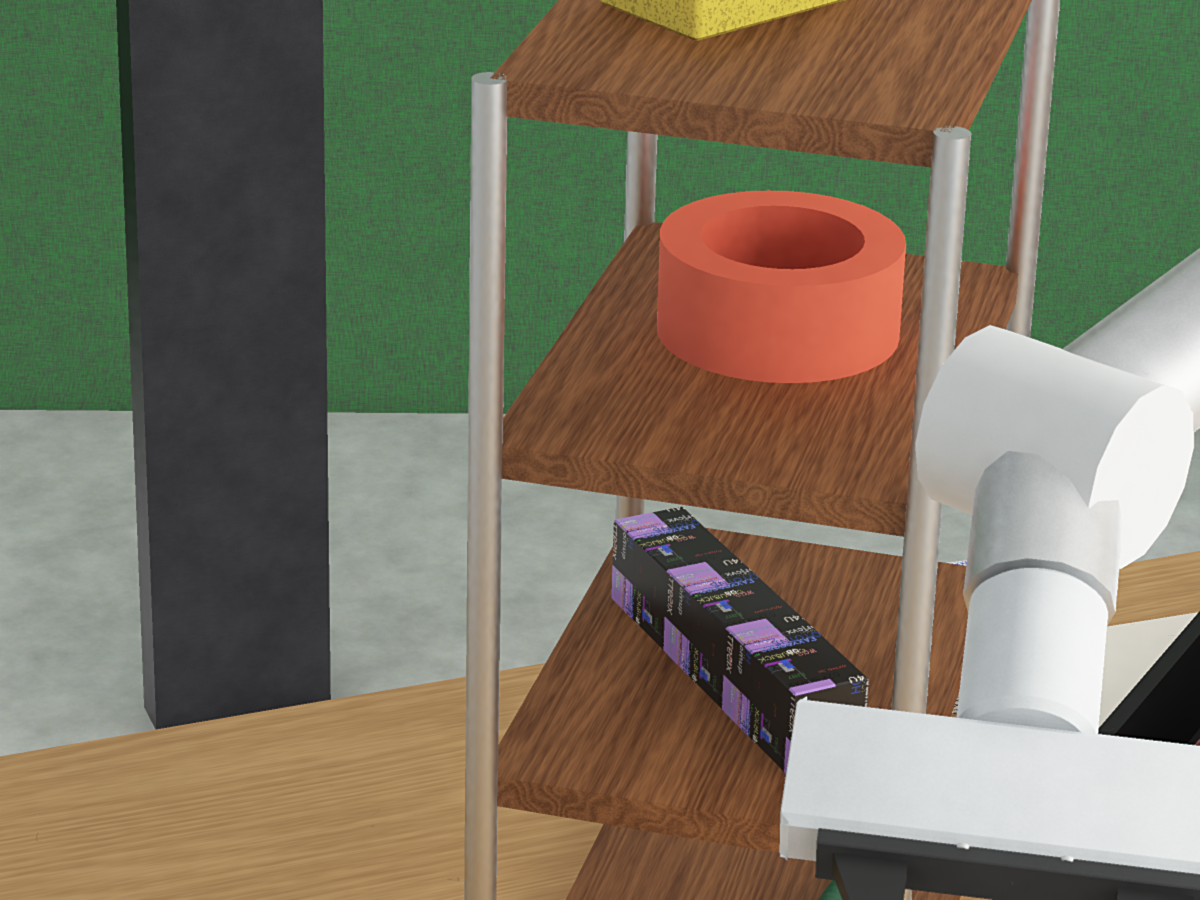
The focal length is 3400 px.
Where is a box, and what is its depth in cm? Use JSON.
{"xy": [726, 627], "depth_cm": 158.7}
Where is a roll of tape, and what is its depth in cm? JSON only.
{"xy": [780, 306], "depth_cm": 152.3}
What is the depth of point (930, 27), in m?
1.473
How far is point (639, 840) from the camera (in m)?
1.812
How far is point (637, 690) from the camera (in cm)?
162.2
